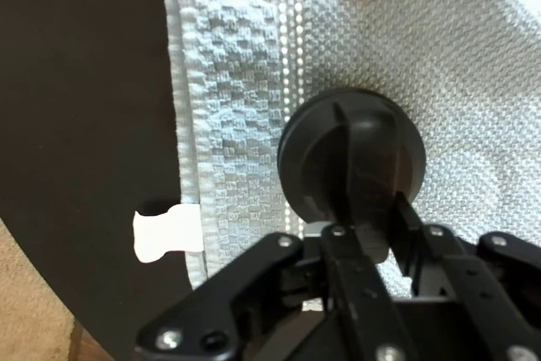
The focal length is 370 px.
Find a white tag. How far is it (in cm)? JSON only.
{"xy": [166, 232], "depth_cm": 24.3}
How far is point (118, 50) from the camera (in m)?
0.21
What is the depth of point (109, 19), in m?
0.20
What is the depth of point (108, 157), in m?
0.23
